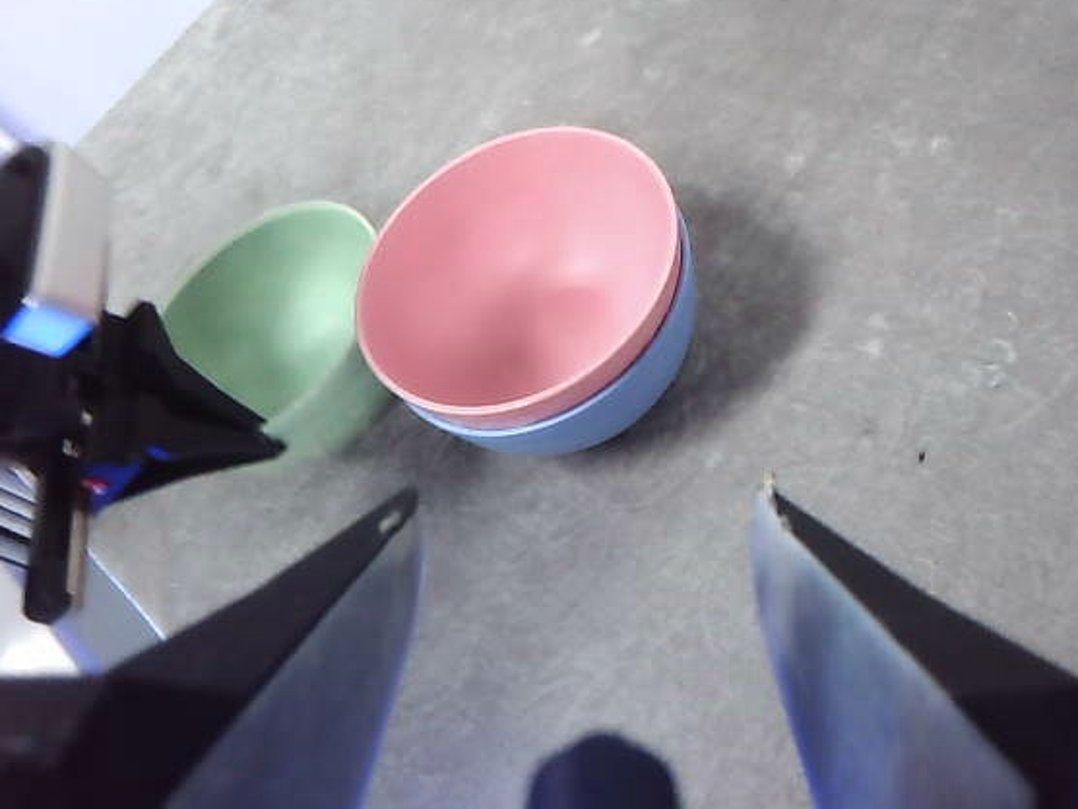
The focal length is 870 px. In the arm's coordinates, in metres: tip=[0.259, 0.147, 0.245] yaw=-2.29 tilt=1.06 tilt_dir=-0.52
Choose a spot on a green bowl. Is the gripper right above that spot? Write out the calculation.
Green bowl: at (274, 315)
Spot straight below the gripper: (798, 798)
Gap right in the image ≈ -0.251 m
Gap up in the image ≈ 0.251 m
Image right, in the arm's axes = (cos(yaw), sin(yaw)) = (cos(-2.29), sin(-2.29)) = (-0.659, -0.752)
Image up, in the arm's axes = (-sin(yaw), cos(yaw)) = (0.752, -0.659)
Move = gap right × image right + gap up × image up = -0.251 × (-0.659, -0.752) + 0.251 × (0.752, -0.659) = (0.354, 0.023) m
New position = tip + move = (0.259, 0.147) + (0.354, 0.023) = (0.613, 0.170) m
Length of the move = √(0.354² + 0.023²) = 0.355 m
Lined up (within 0.02 m)? 0.355 ≥ 0.02, so no
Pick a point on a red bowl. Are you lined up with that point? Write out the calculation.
Red bowl: at (518, 266)
Spot straight below the gripper: (798, 798)
Gap right in the image ≈ -0.103 m
Gap up in the image ≈ 0.246 m
Image right, in the arm's axes = (cos(yaw), sin(yaw)) = (cos(-2.29), sin(-2.29)) = (-0.659, -0.752)
Image up, in the arm's axes = (-sin(yaw), cos(yaw)) = (0.752, -0.659)
Move = gap right × image right + gap up × image up = -0.103 × (-0.659, -0.752) + 0.246 × (0.752, -0.659) = (0.253, -0.085) m
New position = tip + move = (0.259, 0.147) + (0.253, -0.085) = (0.512, 0.062) m
Length of the move = √(0.253² + (-0.085)²) = 0.267 m
Lined up (within 0.02 m)? 0.267 ≥ 0.02, so no
